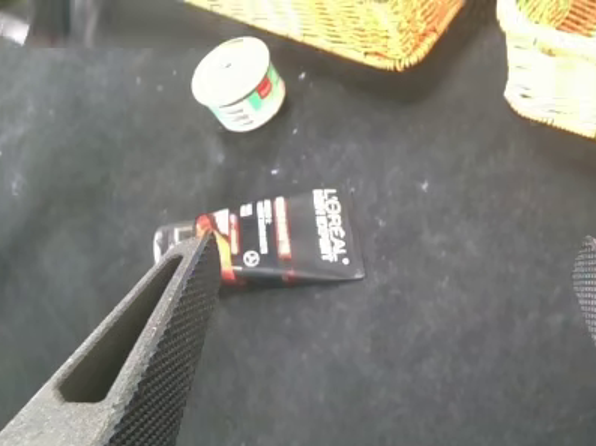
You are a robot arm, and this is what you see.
> Could you tell me the width of the can at column 237, row 83 (centimeters)? No need to be exact. Say it as you would aloud.
Seven centimetres.
